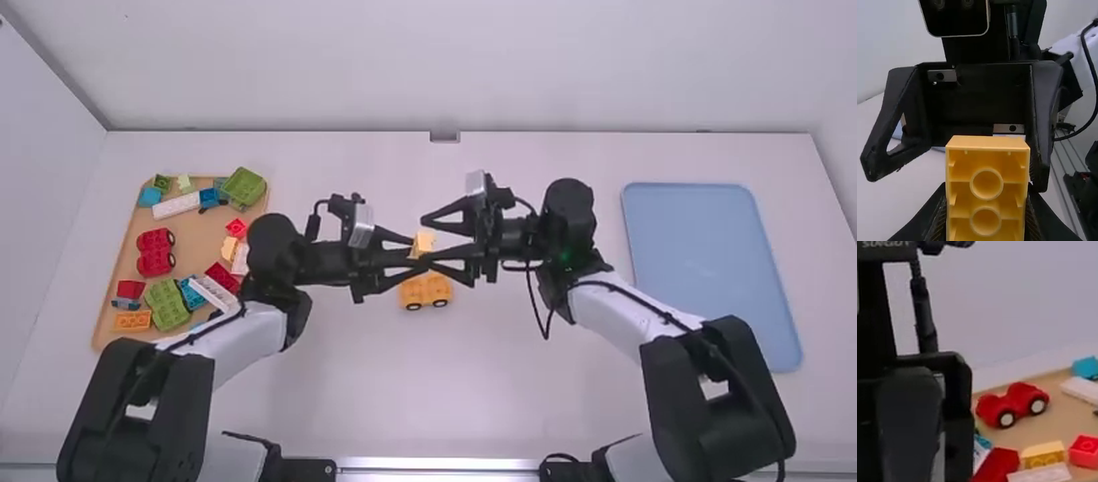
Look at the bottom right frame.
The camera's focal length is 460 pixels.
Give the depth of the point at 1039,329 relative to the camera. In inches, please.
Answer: about 33.8 inches
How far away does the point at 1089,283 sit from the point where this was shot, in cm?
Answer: about 84.2 centimeters
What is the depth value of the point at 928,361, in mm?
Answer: about 168 millimeters
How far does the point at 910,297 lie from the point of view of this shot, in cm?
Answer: about 80.0 centimeters
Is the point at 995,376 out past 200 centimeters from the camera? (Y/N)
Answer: N
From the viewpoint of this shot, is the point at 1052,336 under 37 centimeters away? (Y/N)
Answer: N
